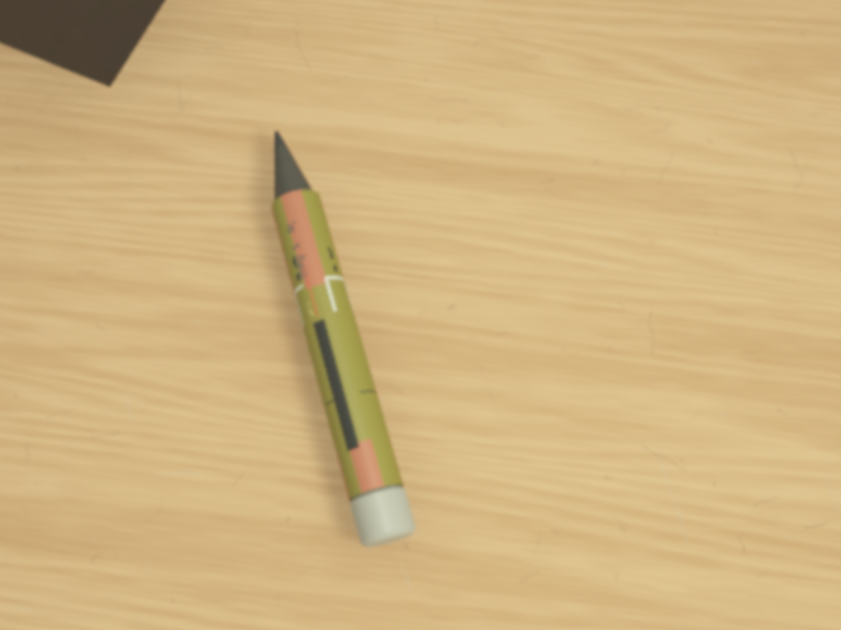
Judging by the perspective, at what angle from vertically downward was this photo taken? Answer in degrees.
21
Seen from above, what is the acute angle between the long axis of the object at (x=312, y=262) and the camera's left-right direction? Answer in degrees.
73
